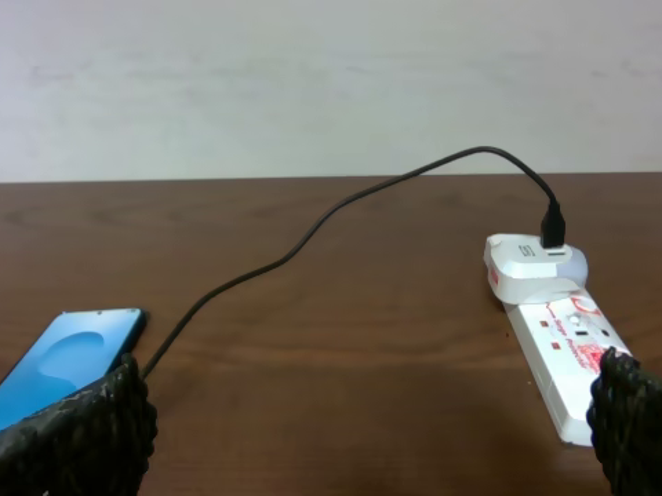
**Question:** Distance from the spot at column 131, row 29 to the spot at column 213, row 35? I need it in millimeters. Number only.
**Answer:** 96

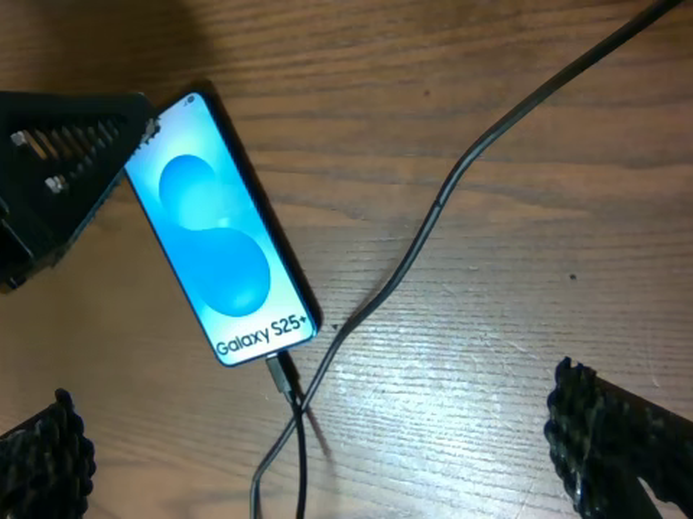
**Question:** Distance from the spot at column 358, row 260 to the spot at column 188, row 361? I need it in millimeters. Number only.
**Answer:** 143

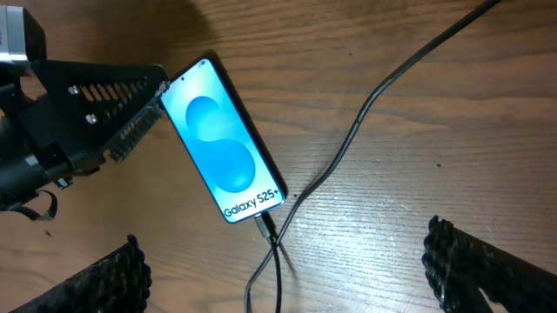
**Question:** Distance from the spot at column 533, row 15 to the spot at column 479, row 266? I need it in millimeters. Number only.
**Answer:** 193

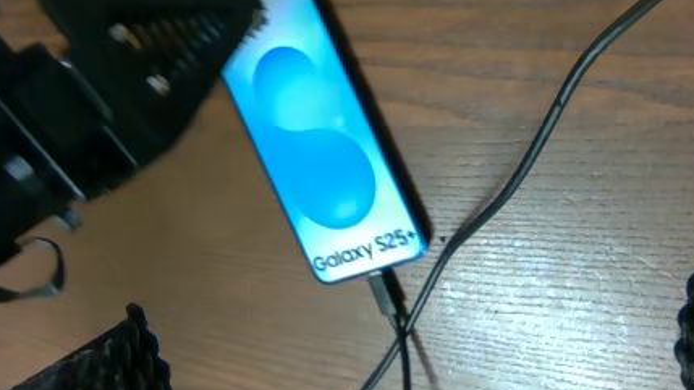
**Question:** Distance from the spot at column 34, row 288 to the spot at column 369, row 88? I need it in millimeters. Number only.
**Answer:** 335

